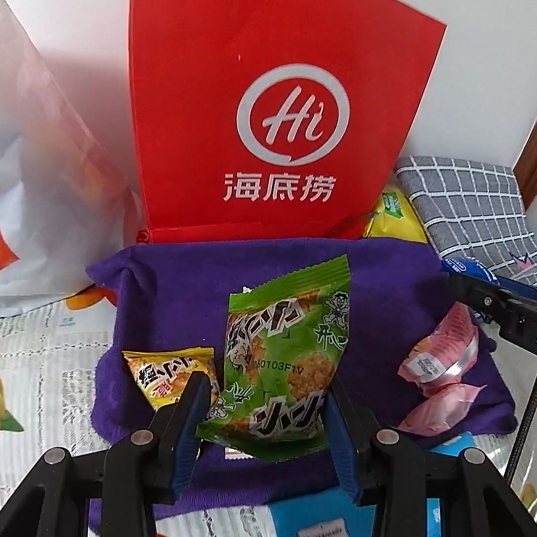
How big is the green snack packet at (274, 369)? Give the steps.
Actual size ≈ 7.3 cm
Opposite edges: (257, 457), (295, 271)
Size in pixels = √((295 - 257)² + (457 - 271)²) = 190 px
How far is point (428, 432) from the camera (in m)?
0.188
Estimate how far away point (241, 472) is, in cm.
18.2
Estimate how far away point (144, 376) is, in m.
0.177
